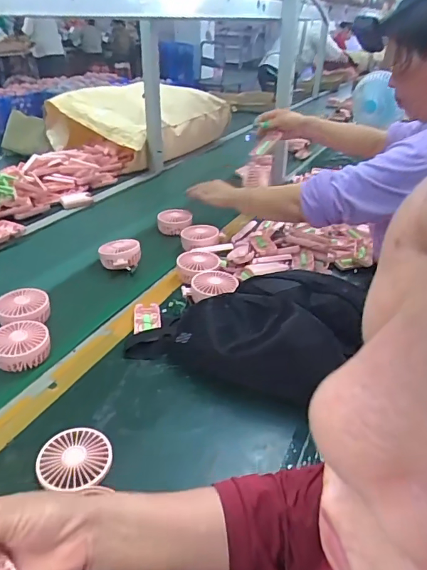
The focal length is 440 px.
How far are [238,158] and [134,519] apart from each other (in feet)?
5.08

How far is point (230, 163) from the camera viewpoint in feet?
5.60

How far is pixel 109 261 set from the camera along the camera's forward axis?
0.90m

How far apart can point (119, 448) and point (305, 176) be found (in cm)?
107.1

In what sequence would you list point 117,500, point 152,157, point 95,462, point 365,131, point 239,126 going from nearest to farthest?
point 117,500
point 95,462
point 365,131
point 152,157
point 239,126

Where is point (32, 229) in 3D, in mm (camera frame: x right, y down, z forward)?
(-434, -134, 1057)

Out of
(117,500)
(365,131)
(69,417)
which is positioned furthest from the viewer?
(365,131)

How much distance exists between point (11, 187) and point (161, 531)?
1013 millimetres

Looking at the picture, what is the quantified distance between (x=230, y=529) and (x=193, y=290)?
0.46m

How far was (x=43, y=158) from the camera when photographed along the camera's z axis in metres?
1.29

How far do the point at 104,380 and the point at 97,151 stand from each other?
0.97 m

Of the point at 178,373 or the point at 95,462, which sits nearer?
the point at 95,462

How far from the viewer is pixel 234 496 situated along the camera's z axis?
1.375ft

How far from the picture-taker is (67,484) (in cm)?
50.9

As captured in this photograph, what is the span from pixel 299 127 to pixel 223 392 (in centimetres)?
76.8

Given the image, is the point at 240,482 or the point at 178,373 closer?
the point at 240,482

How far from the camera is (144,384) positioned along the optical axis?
0.66m

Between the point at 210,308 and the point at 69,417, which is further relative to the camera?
the point at 210,308

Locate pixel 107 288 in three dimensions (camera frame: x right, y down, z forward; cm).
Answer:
(-21.3, 0.8, 89.0)

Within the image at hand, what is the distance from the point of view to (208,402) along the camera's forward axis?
635 millimetres

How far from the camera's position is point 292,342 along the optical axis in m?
0.61

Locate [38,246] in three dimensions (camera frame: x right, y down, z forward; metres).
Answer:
(-0.411, -0.091, 1.033)

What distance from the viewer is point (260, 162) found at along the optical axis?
1.49 metres
